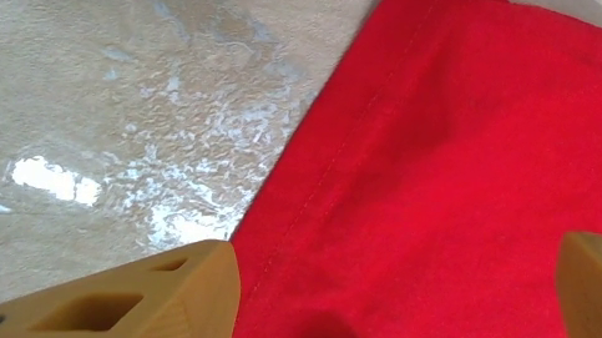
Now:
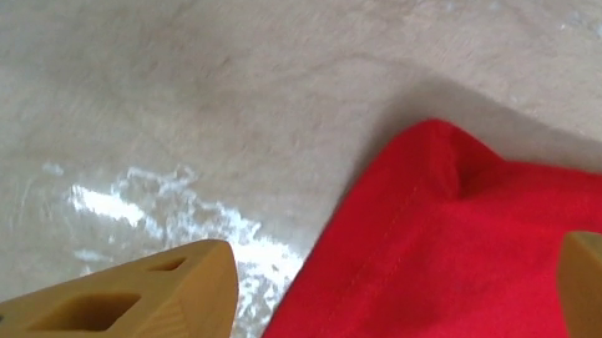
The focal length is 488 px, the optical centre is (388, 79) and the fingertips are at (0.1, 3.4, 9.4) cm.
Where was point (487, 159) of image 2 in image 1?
out of view
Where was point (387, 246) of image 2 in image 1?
[403, 70]
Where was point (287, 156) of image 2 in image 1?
out of view
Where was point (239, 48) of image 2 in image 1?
out of view
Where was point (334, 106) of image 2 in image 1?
out of view
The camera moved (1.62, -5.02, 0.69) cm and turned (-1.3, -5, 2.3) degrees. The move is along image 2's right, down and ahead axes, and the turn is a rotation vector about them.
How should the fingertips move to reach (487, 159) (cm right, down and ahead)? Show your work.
In image 1: out of view, so can't triangulate
Estimated depth ≈ 13.3 cm
Right of the camera = (x - centre x) * depth / focal length = (487 - 388) * 13.3 / 488 = 2.7 cm
Down from the camera = (y - centre y) * depth / focal length = (159 - 79) * 13.3 / 488 = 2.2 cm
From the fingertips = (right, down, depth) - fingertips = (2.7, 2.2, 13.3) - (0.1, 3.4, 9.4) = (2.6, -1.2, 3.9) cm
Between the fingers? no
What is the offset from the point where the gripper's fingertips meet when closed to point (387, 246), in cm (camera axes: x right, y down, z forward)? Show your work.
In image 1: (403, 70)
Lens distortion: small
With the camera's turn undone = (403, 70) rotated by (1.3, 5, -2.3) degrees = (445, 57)
Shift in y = 57 - 246 = -189 px
Pixels from centre = 57 - 79 = -22 px
Depth = (focal length * move down - pixels from centre * move ahead) / shift = (488 * (-5.02) - (-22) * 0.69) / (-189) = (-2449.76 - (-15.18)) / (-189) = -2434.58 / (-189) = 12.9 cm
Right of the camera = (x - centre x) * depth / focal length = (387 - 388) * 12.9 / 488 = 0.0 cm
Down from the camera = (y - centre y) * depth / focal length = (246 - 79) * 12.9 / 488 = 4.4 cm
From the fingertips = (right, down, depth) - fingertips = (0.0, 4.4, 12.9) - (0.1, 3.4, 9.4) = (-0.1, 1.0, 3.5) cm
Between the fingers? no
